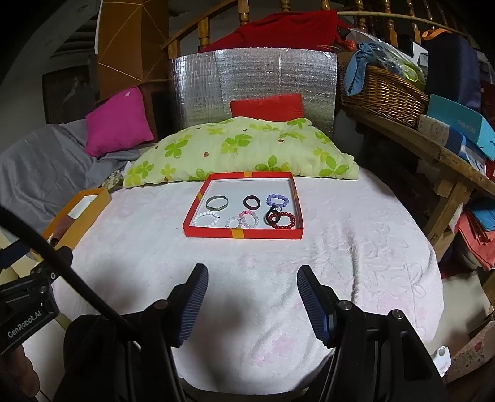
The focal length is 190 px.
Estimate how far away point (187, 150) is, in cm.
63.0
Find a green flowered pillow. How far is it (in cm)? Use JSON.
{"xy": [238, 144], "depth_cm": 62.4}
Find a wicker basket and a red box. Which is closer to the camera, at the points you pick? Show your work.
Wicker basket: at (385, 95), depth: about 50.1 cm
Red box: at (191, 231), depth: about 41.8 cm
Comparison: 41.8 < 50.1
Closer to the camera: red box
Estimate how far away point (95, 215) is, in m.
0.515
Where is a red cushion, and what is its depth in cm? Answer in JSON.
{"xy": [281, 108], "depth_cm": 94.4}
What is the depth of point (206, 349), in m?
0.242
